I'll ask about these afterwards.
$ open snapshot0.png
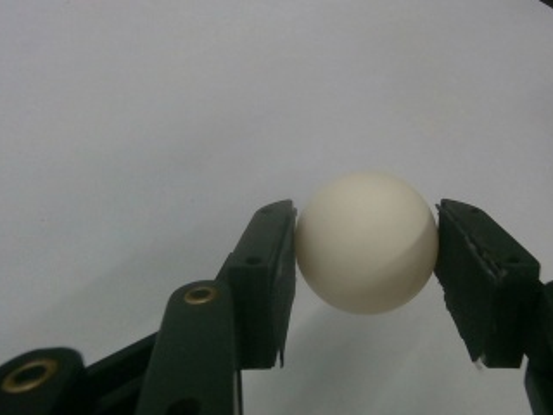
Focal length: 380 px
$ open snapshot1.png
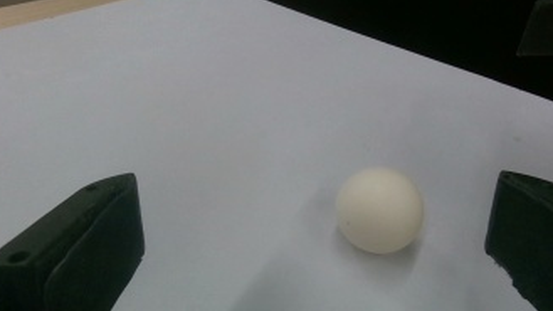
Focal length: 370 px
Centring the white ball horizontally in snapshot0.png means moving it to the left.
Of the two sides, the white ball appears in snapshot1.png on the right.
